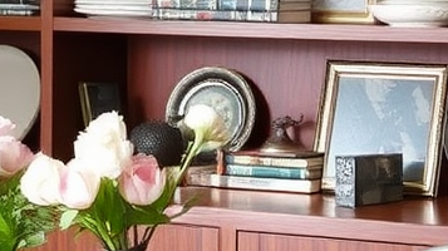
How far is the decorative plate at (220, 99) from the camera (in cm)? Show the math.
Opposite edges: (174, 86), (256, 126)
True size ≈ 20.7 cm
Apparent size = √((256 - 174)² + (126 - 86)²) = 91 px
Focal length ≈ 1940 px
Distance = focal length · true size / apparent size = 1940 · 20.7 / 91 = 441.3 cm
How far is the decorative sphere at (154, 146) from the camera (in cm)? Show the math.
Opposite edges: (129, 139), (185, 139)
True size ≈ 9.6 cm
Apparent size = 185 - 129 = 56 px
Distance = focal length · true size / apparent size = 1940 · 9.6 / 56 = 332.6 cm
